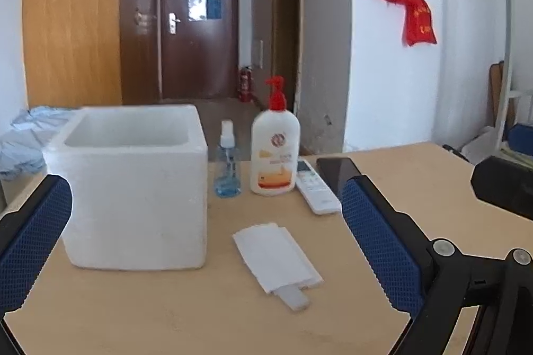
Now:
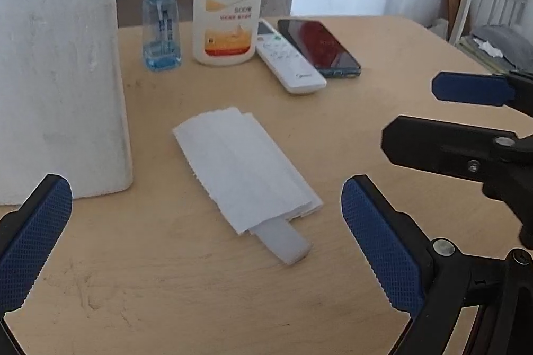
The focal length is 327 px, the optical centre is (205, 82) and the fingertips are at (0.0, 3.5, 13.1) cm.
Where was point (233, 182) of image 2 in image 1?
[266, 265]
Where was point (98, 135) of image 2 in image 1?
[190, 233]
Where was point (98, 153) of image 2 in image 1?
[188, 244]
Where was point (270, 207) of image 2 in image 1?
[287, 279]
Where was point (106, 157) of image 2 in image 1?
[192, 247]
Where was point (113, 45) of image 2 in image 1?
[204, 187]
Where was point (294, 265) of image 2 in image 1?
[298, 312]
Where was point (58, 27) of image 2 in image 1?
[175, 177]
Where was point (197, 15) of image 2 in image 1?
[254, 161]
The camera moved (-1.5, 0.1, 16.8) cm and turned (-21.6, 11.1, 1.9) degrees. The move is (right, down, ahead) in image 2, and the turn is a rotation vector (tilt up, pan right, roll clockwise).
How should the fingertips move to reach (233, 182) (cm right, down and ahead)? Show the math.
Same point in image 1: (266, 265)
Lens distortion: too large to triangulate
Depth ~ 23.0 cm
Right of the camera ~ 2.0 cm
Down from the camera ~ 7.2 cm
From the fingertips = (right, down, depth) - fingertips = (2.0, 7.2, 23.0) - (0.0, 3.5, 13.1) = (2.0, 3.7, 9.9) cm
Between the fingers? no
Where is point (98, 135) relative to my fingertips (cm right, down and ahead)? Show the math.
Same point in image 1: (190, 233)
Lens distortion: too large to triangulate
Depth ~ 19.7 cm
Right of the camera ~ -6.7 cm
Down from the camera ~ 3.4 cm
From the fingertips = (right, down, depth) - fingertips = (-6.7, 3.4, 19.7) - (0.0, 3.5, 13.1) = (-6.7, -0.1, 6.6) cm
Between the fingers? no
